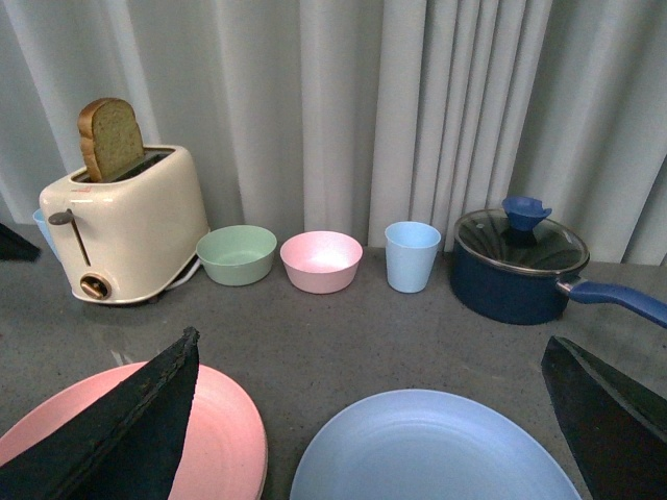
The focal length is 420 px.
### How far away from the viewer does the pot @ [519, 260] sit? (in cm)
49.4

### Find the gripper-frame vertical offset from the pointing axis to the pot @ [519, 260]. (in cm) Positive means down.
18.4

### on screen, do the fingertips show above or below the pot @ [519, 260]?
below

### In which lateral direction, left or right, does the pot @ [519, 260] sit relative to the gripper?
right

